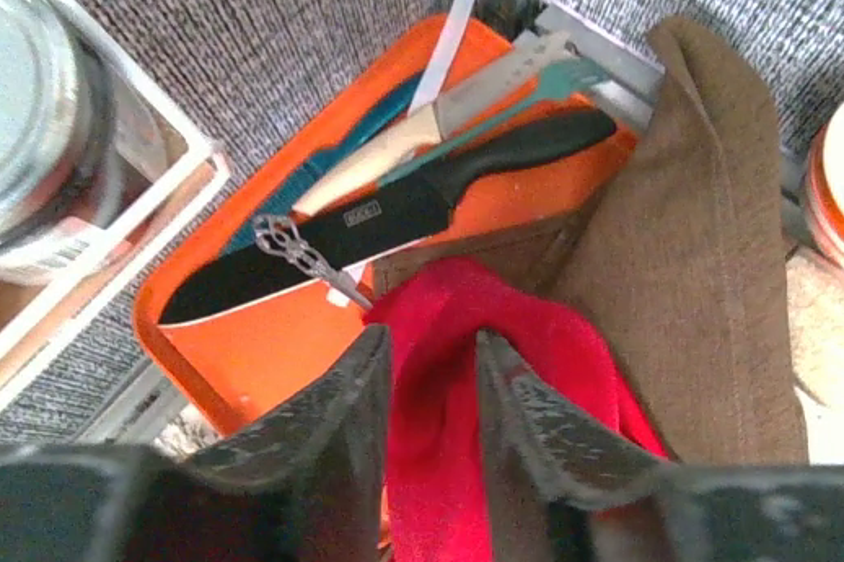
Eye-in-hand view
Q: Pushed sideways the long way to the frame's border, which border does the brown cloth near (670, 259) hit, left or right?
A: left
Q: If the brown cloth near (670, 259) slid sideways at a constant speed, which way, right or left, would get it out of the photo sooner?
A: right
